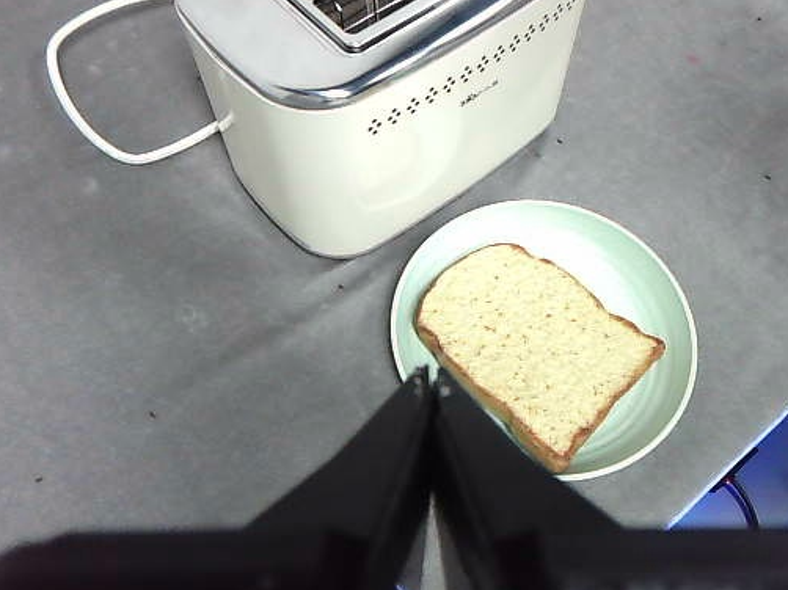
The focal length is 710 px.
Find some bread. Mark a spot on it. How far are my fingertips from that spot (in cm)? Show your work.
Where the fingertips would meet: pixel (429, 391), depth ≈ 13.3 cm
Bread: pixel (504, 317), depth ≈ 48.2 cm
Forward = object depth − fingertip depth = 48.2 − 13.3 = 34.9 cm
Right of the fingertips ≈ 5.0 cm
Down from the fingertips ≈ 2.1 cm
Distance = √(forward² + right² + down²) = √(34.9² + 5.0² + 2.1²) = 35.3 cm
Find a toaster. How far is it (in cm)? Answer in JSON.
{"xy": [368, 98], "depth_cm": 37.4}
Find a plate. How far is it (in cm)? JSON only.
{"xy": [587, 245], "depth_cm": 52.8}
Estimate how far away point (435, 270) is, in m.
0.509
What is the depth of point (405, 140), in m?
0.428
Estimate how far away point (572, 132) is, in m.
0.591
